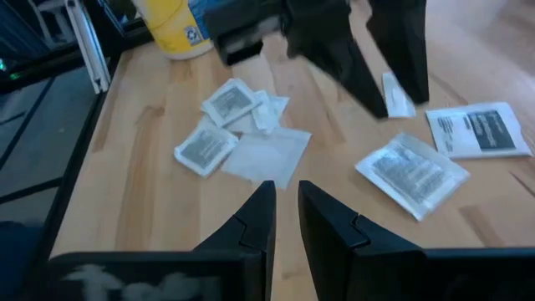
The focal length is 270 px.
Give your best guess for how wide the white printed packet near [416, 176] is.
A: 248 mm B: 55 mm C: 117 mm
-> B: 55 mm
Please tell me the depth of the white printed packet near [416, 176] as seen from the camera.
A: 619 mm B: 193 mm C: 108 mm D: 346 mm
-> B: 193 mm
